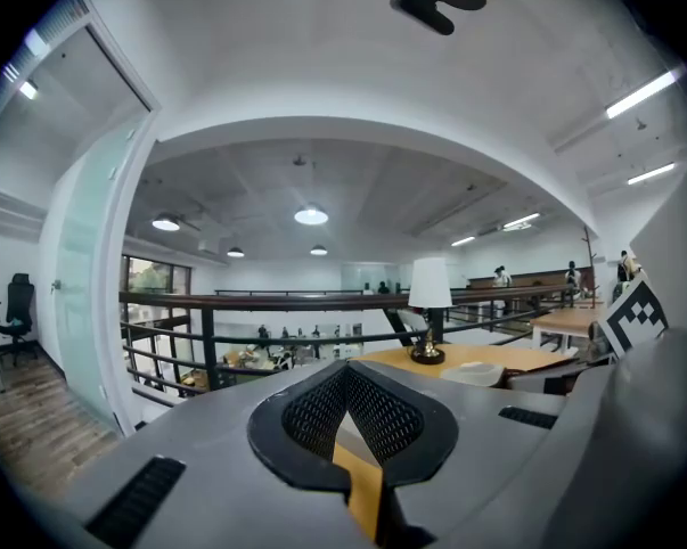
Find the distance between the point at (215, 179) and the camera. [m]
2.86 metres
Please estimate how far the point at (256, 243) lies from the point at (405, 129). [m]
5.59 metres
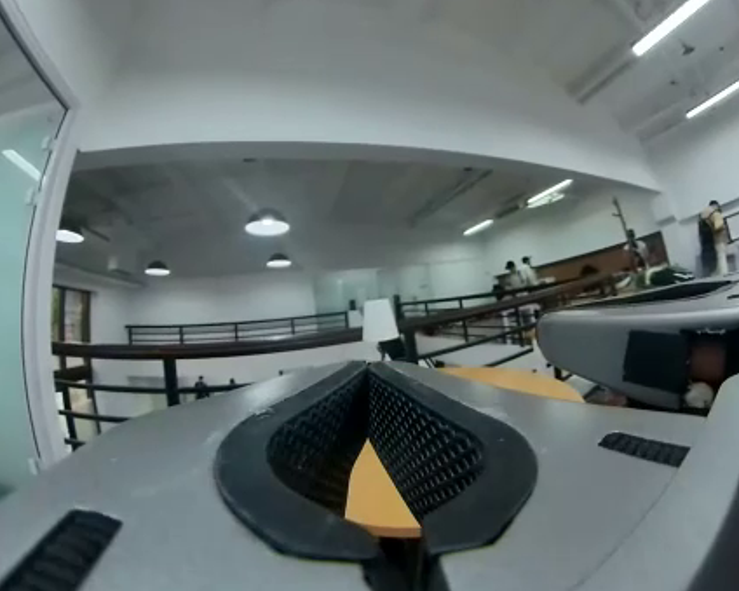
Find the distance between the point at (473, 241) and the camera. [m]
7.26 metres
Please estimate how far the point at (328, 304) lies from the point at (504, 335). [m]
5.00 metres
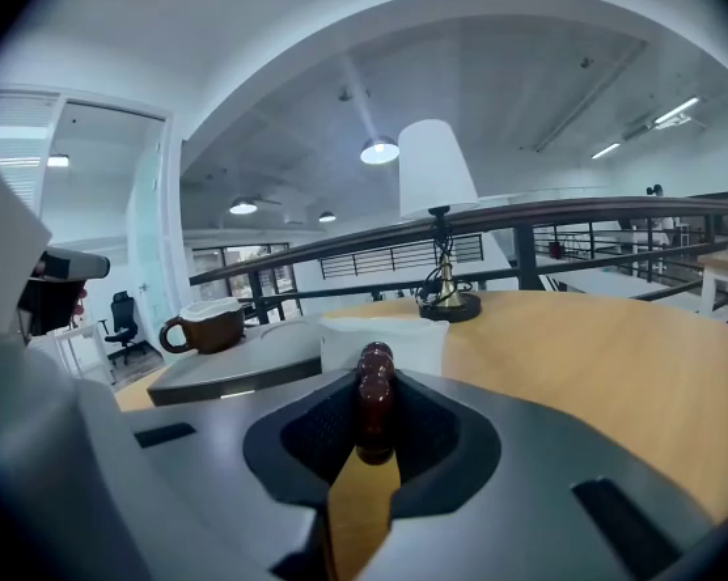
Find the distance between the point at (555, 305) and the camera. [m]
0.29 metres
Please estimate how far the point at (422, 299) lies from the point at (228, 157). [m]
4.47 metres
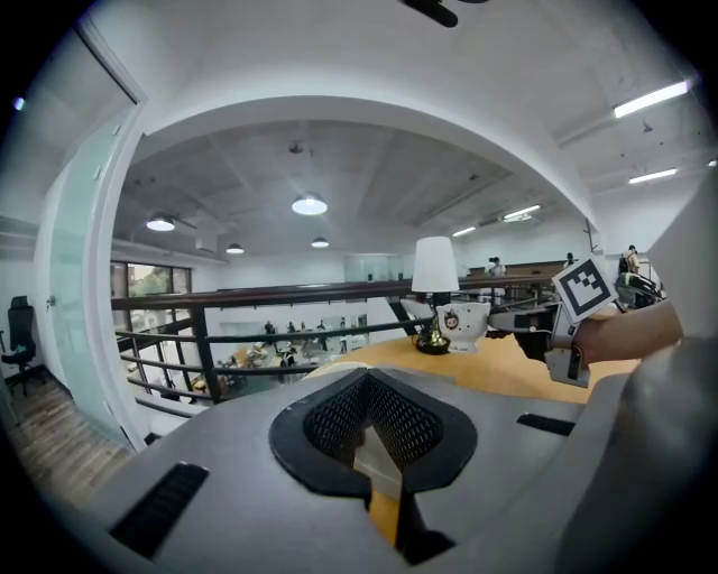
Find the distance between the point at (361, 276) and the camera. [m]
5.99 metres
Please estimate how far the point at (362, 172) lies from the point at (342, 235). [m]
2.43 metres
